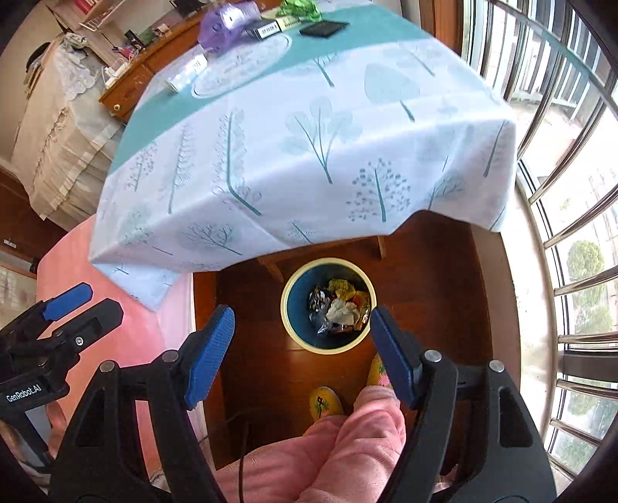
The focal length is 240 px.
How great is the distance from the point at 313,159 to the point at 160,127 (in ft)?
1.078

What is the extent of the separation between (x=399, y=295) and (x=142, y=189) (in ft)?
2.572

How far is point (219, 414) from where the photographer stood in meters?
0.741

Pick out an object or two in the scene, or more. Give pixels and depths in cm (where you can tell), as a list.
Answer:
- crumpled green wrapper (299, 6)
- dark box (265, 27)
- flat black packet (323, 27)
- tree-print cloth (309, 147): 20.1 cm
- purple bag (226, 21)
- small white box (187, 73): 35.4 cm

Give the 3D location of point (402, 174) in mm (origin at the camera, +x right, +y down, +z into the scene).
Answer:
(102, -71, 222)

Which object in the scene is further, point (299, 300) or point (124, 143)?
point (299, 300)

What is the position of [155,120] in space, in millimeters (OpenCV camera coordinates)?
(-294, -244, 361)

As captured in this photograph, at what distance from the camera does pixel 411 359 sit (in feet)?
0.225

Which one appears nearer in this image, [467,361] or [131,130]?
[131,130]

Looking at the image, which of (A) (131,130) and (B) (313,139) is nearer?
(B) (313,139)

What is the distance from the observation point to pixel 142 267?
352 mm

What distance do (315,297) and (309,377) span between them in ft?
1.038

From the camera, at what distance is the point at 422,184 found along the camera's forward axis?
0.799ft

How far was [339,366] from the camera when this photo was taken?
745 millimetres

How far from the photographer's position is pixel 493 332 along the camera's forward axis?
0.514 m

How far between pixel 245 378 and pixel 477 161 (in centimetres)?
98.2

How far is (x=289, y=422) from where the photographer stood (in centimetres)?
71.7

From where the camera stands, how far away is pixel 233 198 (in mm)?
228
